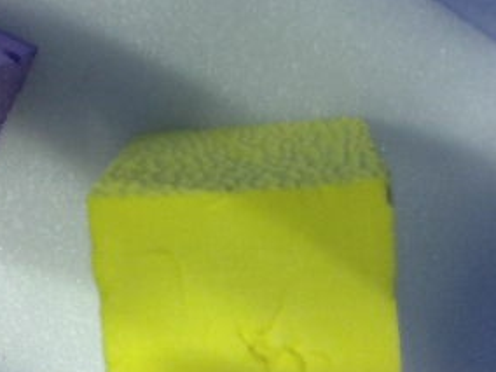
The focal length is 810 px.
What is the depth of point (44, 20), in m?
0.21
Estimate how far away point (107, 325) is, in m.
0.16
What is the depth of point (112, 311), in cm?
15.8
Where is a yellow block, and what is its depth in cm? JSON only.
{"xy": [245, 240], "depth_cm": 15.4}
